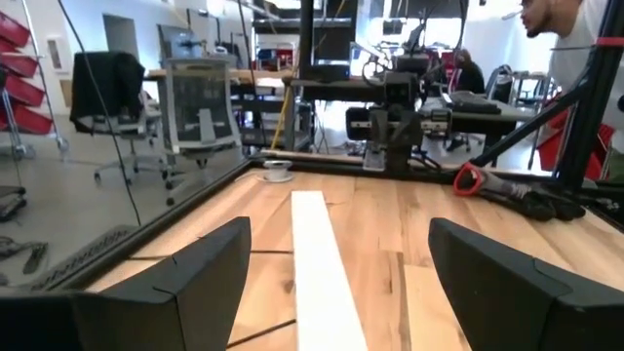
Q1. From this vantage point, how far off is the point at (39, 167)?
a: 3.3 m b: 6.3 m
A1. a

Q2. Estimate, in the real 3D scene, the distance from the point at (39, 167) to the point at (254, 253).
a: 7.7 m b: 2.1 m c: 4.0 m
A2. c

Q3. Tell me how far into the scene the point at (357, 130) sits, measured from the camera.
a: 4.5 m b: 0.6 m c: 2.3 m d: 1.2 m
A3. b

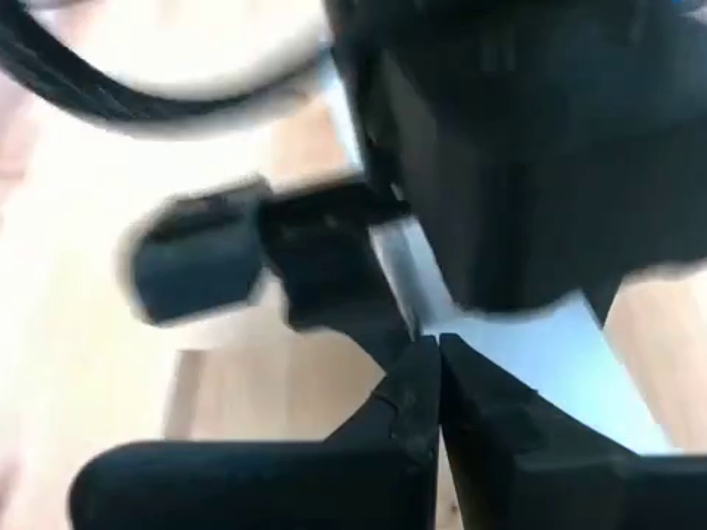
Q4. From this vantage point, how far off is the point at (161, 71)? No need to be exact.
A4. 0.3 m.

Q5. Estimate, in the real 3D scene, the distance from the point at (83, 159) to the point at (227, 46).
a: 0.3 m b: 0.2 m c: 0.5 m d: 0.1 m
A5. d

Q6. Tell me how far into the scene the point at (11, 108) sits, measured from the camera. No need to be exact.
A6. 0.3 m.

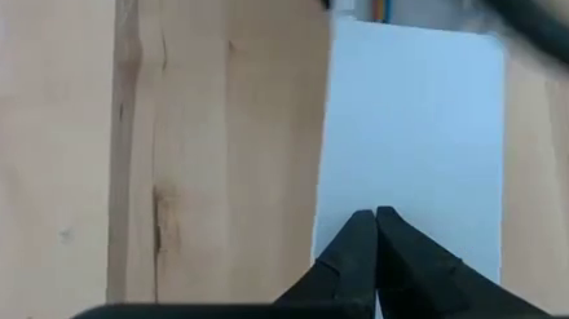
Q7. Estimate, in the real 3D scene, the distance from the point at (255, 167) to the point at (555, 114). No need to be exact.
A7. 0.1 m.

